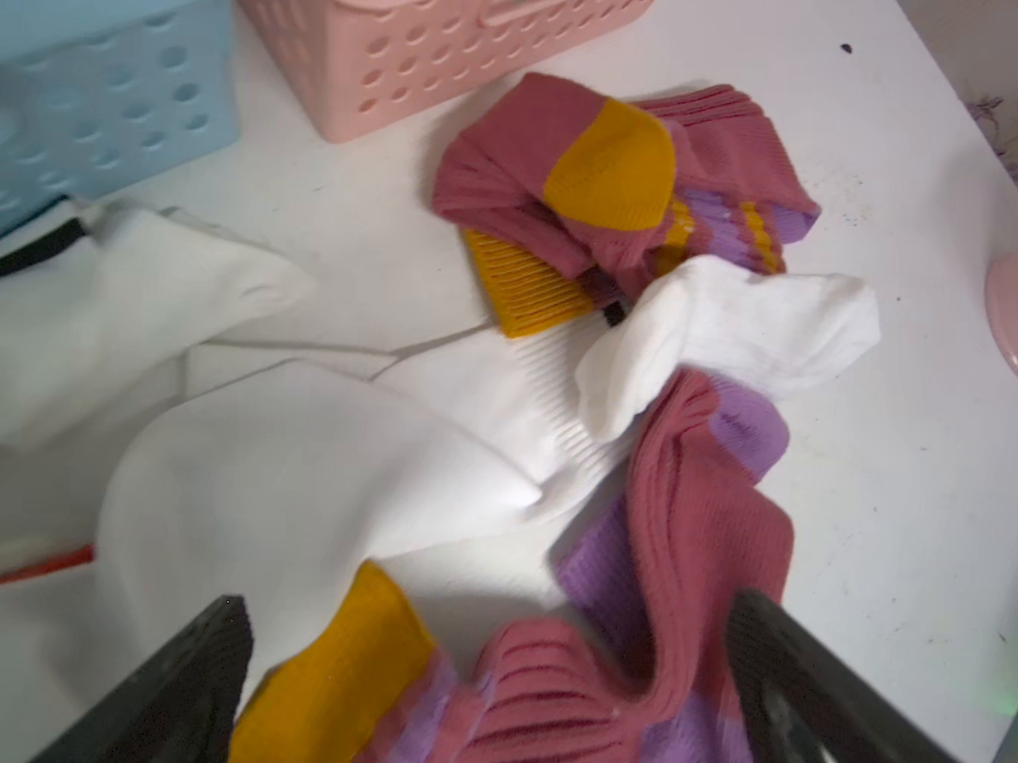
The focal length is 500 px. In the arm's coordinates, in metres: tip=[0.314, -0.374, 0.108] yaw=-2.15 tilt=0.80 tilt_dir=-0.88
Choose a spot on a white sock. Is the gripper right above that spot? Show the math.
White sock: pixel (778, 332)
Going straight down, the gripper lands at: (415, 558)
Error right in the picture ≈ 0.142 m
Error up in the picture ≈ 0.081 m
Picture right, in the arm's axes = (cos(yaw), sin(yaw)) = (cos(-2.15), sin(-2.15)) = (-0.547, -0.837)
Picture up, in the arm's axes = (-sin(yaw), cos(yaw)) = (0.837, -0.547)
Move = error right · picture right + error up · picture up = 0.142 · (-0.547, -0.837) + 0.081 · (0.837, -0.547) = (-0.010, -0.163) m
Goal = tip + move = (0.314, -0.374) + (-0.010, -0.163) = (0.304, -0.537) m
Length of the move = √((-0.010)² + (-0.163)²) = 0.163 m
Lined up (within 0.02 m)? 0.163 ≥ 0.02, so no
